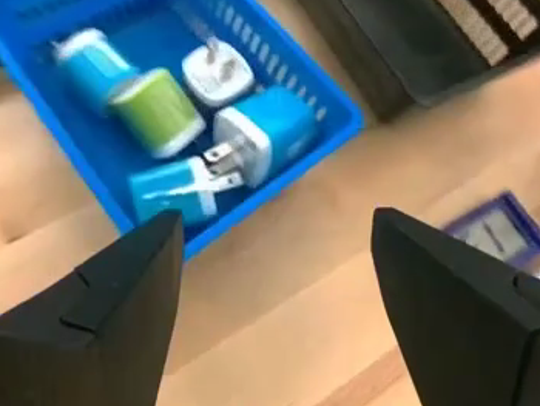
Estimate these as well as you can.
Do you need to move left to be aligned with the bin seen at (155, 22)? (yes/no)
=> Yes.
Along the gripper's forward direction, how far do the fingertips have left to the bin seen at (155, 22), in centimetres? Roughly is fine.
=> 20 centimetres.
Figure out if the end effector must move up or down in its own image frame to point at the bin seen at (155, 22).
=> Up.
